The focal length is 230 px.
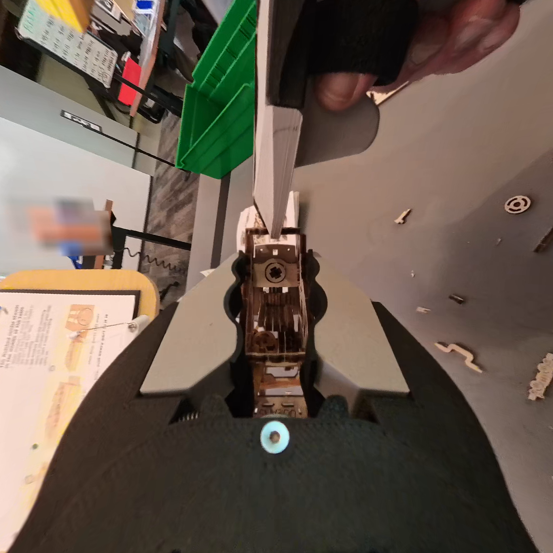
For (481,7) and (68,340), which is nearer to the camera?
(481,7)

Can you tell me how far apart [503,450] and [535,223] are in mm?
160

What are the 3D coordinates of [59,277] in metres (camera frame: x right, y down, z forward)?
(-0.296, 0.002, 0.317)

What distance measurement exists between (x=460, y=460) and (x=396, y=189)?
0.25 meters

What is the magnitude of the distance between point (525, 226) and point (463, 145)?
0.09 m

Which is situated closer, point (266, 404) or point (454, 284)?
point (266, 404)

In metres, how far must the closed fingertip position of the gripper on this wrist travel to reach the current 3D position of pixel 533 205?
0.19

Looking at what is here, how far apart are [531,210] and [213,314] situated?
0.749ft

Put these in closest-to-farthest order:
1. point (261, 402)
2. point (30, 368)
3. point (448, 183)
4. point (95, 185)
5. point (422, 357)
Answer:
point (422, 357), point (261, 402), point (448, 183), point (30, 368), point (95, 185)

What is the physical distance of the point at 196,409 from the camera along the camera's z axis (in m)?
0.07

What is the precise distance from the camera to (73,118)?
2182 mm

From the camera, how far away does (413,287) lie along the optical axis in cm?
21.6

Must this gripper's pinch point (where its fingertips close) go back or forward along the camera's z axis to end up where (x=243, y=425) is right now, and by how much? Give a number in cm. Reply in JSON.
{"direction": "back", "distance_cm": 10.1}

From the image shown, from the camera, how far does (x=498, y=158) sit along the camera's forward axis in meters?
0.18

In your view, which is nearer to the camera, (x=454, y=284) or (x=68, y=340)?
(x=454, y=284)

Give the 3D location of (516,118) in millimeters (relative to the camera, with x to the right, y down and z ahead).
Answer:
(185, -122, 178)

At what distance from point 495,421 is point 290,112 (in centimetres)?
23.6

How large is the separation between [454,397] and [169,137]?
4.99m

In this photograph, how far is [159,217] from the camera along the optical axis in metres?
3.72

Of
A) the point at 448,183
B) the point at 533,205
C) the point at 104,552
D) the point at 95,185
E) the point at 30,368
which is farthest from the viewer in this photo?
the point at 95,185

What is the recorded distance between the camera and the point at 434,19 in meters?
0.09

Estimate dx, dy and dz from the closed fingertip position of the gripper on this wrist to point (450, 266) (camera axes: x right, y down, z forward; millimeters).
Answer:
(147, 7, 45)

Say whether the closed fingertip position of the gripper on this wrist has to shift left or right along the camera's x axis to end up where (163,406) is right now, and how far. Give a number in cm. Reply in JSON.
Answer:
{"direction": "left", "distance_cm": 2.9}

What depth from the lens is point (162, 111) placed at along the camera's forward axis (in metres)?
2.53

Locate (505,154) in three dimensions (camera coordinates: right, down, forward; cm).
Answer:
(17.8, -9.5, 18.0)

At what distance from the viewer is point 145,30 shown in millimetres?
1932

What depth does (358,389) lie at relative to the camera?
0.06 meters
